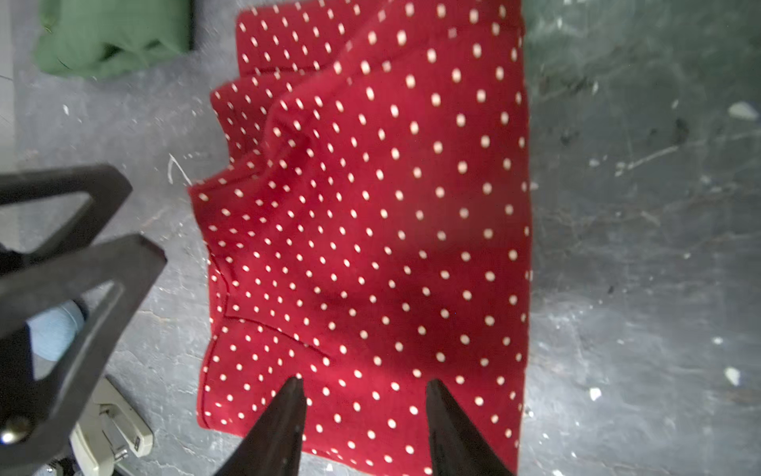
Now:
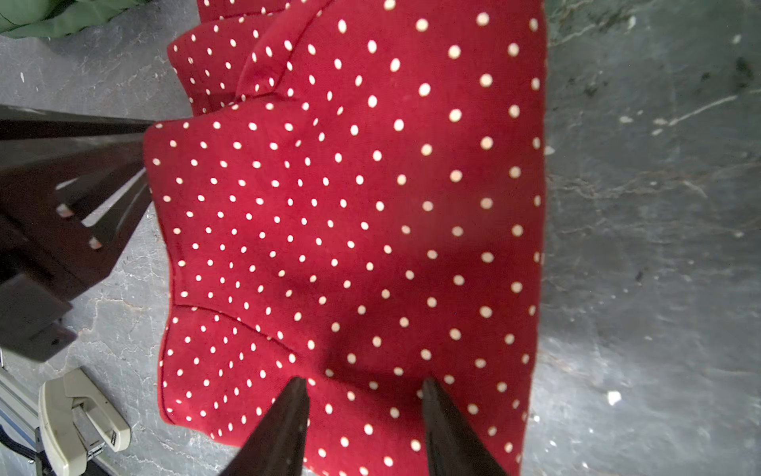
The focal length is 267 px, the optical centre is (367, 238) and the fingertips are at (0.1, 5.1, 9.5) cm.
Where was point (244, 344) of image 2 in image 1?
[283, 351]
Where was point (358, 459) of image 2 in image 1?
[383, 449]
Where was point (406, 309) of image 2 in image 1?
[423, 319]
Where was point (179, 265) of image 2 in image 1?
[233, 284]
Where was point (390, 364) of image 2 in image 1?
[410, 366]
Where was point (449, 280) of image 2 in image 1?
[459, 295]
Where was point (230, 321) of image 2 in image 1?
[271, 332]
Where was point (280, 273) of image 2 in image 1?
[315, 290]
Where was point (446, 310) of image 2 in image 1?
[452, 317]
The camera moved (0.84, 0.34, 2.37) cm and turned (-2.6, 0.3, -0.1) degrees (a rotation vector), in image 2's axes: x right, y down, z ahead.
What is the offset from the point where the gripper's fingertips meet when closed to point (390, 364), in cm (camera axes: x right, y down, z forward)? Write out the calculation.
Match in image 1: (410, 366)
Lens distortion: small, but non-square pixels can throw off triangulation
Depth ≈ 10.5 cm
Right of the camera ≈ 0.9 cm
Down from the camera ≈ 4.6 cm
Offset = (right, down, depth) − fingertips = (0.9, 4.6, 10.5) − (0.1, 5.1, 9.5) = (0.8, -0.5, 1.0) cm
Between the fingers? maybe
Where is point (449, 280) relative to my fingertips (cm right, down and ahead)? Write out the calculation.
Match in image 1: (459, 295)
Lens distortion: small
Corrected for the turn = (459, 295) rotated by (2.6, -0.3, 0.1) degrees = (457, 283)
Parallax in x = 457 − 449 = 8 px, too small to triangulate
Depth ≈ 9.9 cm
Right of the camera = (x − centre x) × depth / focal length = (449 − 367) × 9.9 / 267 = 3.0 cm
Down from the camera = (y − centre y) × depth / focal length = (280 − 238) × 9.9 / 267 = 1.6 cm
Offset = (right, down, depth) − fingertips = (3.0, 1.6, 9.9) − (0.1, 5.1, 9.5) = (2.9, -3.5, 0.4) cm
Between the fingers? no
